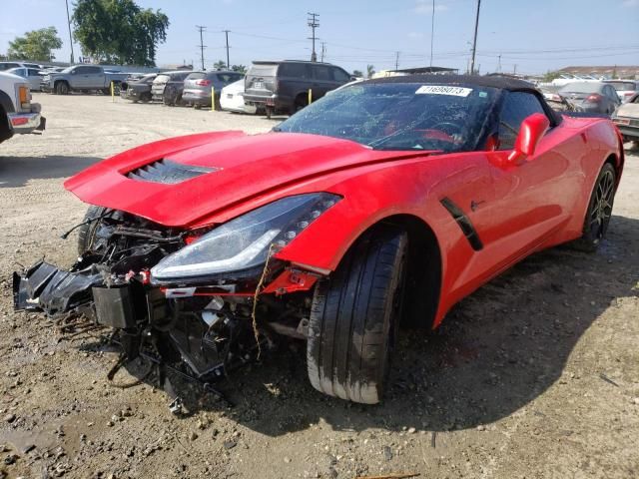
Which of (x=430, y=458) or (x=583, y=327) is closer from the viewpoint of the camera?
(x=430, y=458)

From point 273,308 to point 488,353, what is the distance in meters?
1.26

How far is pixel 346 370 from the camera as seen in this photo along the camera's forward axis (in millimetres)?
2025

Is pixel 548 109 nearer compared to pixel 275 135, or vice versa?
pixel 275 135

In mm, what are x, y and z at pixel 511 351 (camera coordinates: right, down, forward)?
(1023, 598, 2789)

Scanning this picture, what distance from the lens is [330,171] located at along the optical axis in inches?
87.2

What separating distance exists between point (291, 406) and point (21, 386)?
1.23 m

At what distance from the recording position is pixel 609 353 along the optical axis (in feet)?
9.11

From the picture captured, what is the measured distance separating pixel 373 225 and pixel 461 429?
924 millimetres

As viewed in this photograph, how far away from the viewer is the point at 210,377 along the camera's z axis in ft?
7.16

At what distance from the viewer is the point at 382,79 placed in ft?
11.7

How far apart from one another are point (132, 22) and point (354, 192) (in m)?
73.5

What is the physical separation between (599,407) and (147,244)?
2.08 metres

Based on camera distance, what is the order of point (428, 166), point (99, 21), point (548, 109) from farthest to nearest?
point (99, 21) → point (548, 109) → point (428, 166)

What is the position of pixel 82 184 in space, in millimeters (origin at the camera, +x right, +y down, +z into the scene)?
(-1192, -279, 2635)

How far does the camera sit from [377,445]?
6.77ft

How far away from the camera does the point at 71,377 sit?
2445 mm

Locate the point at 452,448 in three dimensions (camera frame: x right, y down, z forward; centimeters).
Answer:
(52, 82, 205)

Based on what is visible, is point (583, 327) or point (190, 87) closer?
point (583, 327)

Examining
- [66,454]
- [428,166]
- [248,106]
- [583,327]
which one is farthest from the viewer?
[248,106]

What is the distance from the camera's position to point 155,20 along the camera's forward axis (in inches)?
2662

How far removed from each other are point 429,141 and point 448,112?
1.07 ft

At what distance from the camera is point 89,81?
1188 inches
